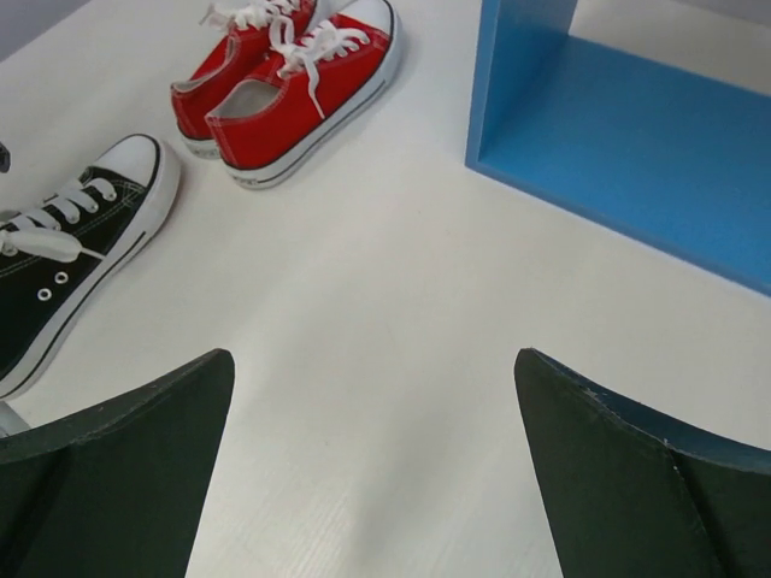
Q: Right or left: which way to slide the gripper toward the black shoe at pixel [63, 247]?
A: left
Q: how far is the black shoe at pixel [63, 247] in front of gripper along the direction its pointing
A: about 16.2 centimetres
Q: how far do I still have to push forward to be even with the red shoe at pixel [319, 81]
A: about 33.1 centimetres
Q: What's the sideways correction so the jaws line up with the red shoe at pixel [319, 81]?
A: left 5.3 centimetres
